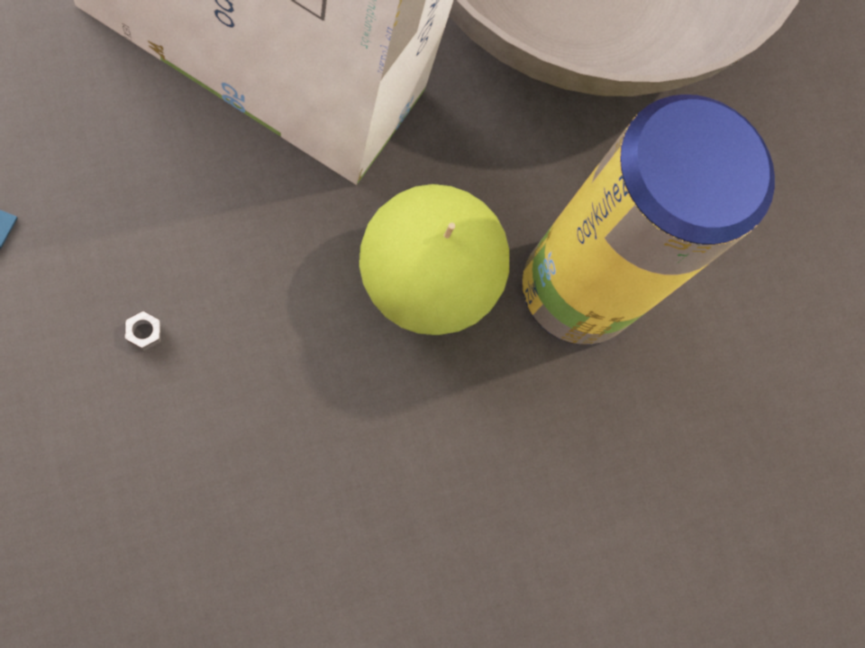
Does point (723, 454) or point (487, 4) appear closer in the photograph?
point (723, 454)

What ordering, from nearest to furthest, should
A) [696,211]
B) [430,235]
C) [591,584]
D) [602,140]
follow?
1. [696,211]
2. [430,235]
3. [591,584]
4. [602,140]

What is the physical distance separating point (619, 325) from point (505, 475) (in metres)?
0.079

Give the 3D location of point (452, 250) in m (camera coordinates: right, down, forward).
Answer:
(0.008, -0.028, 0.380)

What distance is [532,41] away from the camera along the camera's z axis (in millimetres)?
471

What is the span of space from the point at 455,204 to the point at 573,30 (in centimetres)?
14.4

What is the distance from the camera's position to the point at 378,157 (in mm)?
448

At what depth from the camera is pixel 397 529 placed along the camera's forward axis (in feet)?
1.324

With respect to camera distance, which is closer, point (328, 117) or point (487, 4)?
point (328, 117)

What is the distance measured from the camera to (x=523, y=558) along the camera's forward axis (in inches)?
16.10

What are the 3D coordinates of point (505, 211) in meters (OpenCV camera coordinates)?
(0.033, -0.051, 0.451)

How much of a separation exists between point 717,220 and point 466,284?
0.344 feet

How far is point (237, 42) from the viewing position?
0.389 meters

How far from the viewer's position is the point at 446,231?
1.235ft

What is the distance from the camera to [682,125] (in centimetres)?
32.2

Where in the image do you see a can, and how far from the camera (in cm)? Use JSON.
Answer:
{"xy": [649, 218], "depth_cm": 31.5}

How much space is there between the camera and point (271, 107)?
42.2 centimetres

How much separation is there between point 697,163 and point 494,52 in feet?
0.441
